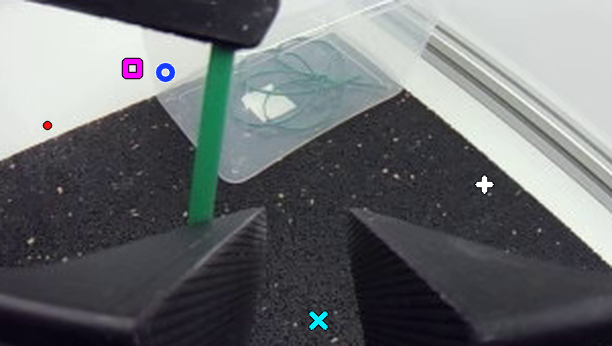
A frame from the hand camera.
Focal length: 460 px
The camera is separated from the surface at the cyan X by 32.4 centimetres.
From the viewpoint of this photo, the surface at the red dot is 40.3 centimetres away.
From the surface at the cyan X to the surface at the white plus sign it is 21.3 centimetres.
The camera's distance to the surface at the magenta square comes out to 47.3 centimetres.
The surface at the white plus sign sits 42.4 centimetres from the camera.
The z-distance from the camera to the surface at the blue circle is 37.4 centimetres.
